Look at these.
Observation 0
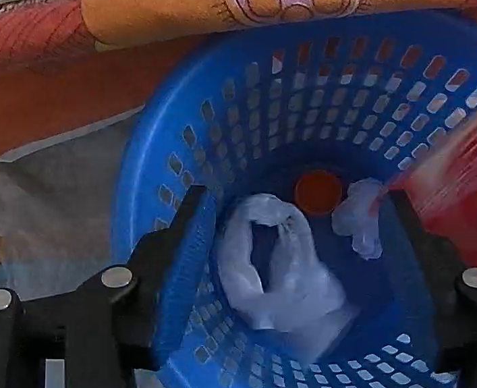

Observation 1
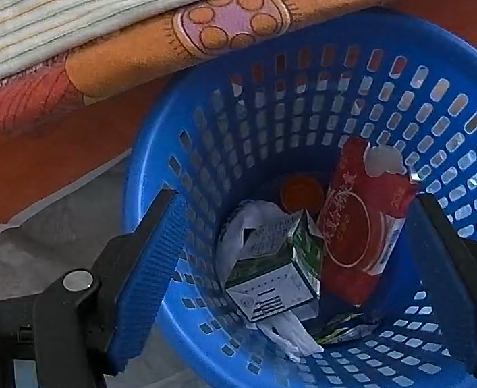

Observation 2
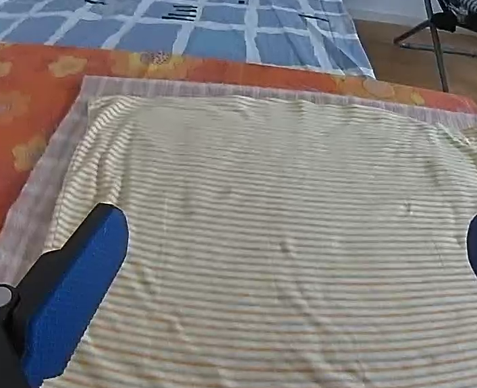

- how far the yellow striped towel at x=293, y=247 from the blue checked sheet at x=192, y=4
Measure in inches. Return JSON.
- {"estimate_in": 32.1}
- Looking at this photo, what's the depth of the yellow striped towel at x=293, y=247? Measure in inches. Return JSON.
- {"estimate_in": 16.1}
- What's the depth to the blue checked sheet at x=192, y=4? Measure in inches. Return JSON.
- {"estimate_in": 39.1}
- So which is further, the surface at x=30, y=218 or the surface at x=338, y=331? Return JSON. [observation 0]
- {"estimate": "surface at x=30, y=218"}
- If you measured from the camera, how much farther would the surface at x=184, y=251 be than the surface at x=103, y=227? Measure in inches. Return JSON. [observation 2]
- {"estimate_in": 11.3}
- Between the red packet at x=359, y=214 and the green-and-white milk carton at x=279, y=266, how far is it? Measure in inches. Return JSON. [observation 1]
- {"estimate_in": 4.3}
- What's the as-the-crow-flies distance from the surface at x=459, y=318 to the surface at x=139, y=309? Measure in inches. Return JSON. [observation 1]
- {"estimate_in": 2.6}
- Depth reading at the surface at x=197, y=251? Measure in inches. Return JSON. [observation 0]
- {"estimate_in": 4.1}
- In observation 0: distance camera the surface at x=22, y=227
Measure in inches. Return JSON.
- {"estimate_in": 17.1}
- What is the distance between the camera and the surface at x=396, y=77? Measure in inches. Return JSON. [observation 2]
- {"estimate_in": 53.6}
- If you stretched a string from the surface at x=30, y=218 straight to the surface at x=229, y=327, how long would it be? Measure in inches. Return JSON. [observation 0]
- {"estimate_in": 10.7}
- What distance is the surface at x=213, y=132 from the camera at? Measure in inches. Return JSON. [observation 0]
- {"estimate_in": 10.1}
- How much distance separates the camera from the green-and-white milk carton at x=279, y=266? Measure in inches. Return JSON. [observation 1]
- {"estimate_in": 12.1}
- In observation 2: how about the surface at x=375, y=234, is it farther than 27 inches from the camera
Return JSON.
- {"estimate": false}
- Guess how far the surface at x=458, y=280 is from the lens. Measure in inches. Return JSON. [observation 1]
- {"estimate_in": 3.1}
